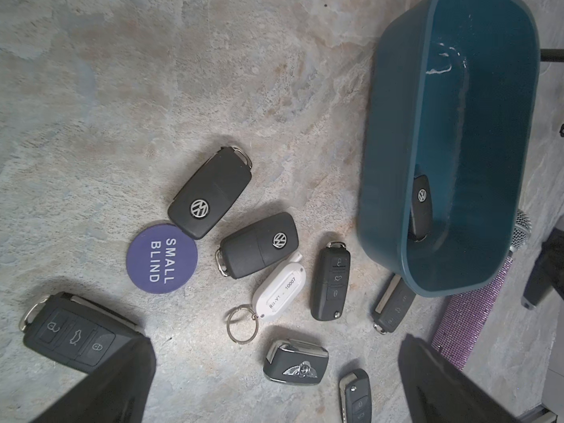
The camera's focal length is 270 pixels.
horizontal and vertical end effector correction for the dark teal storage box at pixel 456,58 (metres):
right: 0.201, up: 0.081
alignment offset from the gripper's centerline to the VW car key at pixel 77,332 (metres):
left: 0.120, down: 0.053
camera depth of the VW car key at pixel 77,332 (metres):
0.160
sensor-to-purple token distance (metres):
0.188
